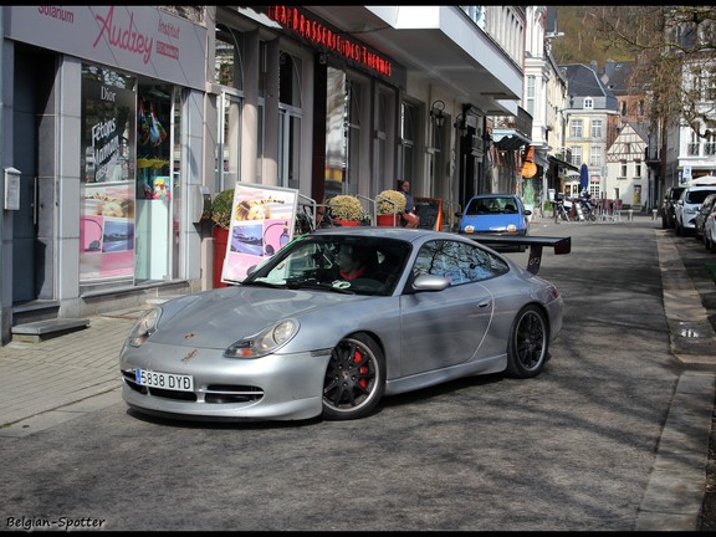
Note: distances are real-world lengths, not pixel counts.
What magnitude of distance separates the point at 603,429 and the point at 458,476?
169 cm

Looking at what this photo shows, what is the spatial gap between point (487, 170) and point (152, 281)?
104 ft

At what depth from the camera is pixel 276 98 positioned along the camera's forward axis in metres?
17.4

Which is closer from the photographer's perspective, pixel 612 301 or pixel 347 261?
pixel 347 261

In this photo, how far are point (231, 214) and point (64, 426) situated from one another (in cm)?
669

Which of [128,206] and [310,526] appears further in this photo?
[128,206]

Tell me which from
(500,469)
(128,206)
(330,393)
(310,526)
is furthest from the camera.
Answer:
(128,206)

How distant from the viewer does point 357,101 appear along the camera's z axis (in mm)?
22985

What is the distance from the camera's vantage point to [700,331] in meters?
11.6

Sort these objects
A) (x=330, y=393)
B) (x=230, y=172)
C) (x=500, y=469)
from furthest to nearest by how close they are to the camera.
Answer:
1. (x=230, y=172)
2. (x=330, y=393)
3. (x=500, y=469)

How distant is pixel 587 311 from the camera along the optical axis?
13227mm

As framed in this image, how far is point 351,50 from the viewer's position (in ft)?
66.2

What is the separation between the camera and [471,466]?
18.9 ft

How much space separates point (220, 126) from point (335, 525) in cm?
1157

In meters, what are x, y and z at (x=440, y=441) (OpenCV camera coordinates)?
(0.53, 1.12, 6.38)

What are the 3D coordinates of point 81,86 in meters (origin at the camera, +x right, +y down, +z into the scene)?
(-3.23, -2.13, 11.51)

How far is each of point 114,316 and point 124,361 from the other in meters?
4.73

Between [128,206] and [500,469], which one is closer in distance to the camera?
[500,469]

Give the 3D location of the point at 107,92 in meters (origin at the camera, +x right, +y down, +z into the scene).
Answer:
(-3.09, -2.17, 12.15)

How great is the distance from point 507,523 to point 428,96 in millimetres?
25796

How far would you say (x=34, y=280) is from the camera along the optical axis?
11003 mm

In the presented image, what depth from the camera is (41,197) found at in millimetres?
11082

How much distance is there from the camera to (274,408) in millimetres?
6557
